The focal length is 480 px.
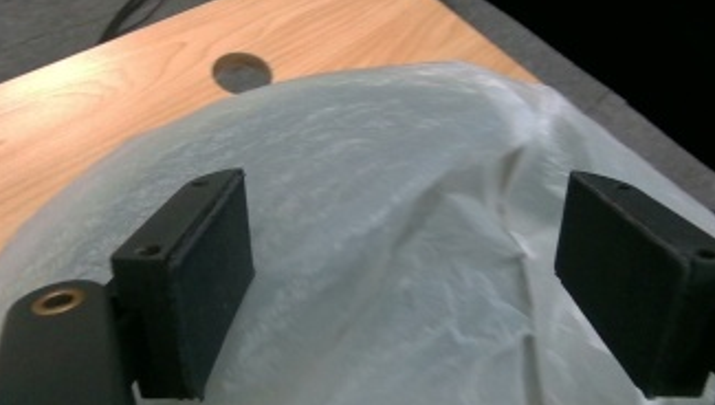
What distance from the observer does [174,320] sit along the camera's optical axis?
7.5 centimetres

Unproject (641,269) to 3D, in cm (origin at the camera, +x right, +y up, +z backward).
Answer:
(5.0, -1.2, -8.1)

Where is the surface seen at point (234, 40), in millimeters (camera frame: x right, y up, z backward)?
(-107, 142, -427)

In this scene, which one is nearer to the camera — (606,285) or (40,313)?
(40,313)

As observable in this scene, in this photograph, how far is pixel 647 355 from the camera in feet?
0.257

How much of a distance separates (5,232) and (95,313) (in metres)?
0.292

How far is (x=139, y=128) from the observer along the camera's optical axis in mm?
359

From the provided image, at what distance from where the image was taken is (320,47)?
1.464 feet

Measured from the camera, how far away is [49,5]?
1.220m

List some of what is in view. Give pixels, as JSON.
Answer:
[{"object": "crumpled bag liner", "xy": [397, 271]}]

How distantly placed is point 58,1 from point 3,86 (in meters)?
1.096

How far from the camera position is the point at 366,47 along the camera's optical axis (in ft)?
1.510

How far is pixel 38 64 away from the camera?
114.2 cm

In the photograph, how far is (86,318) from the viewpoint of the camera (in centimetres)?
6.8

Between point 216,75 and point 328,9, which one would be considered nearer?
point 216,75

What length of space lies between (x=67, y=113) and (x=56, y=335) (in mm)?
343

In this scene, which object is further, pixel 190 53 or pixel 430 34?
pixel 430 34
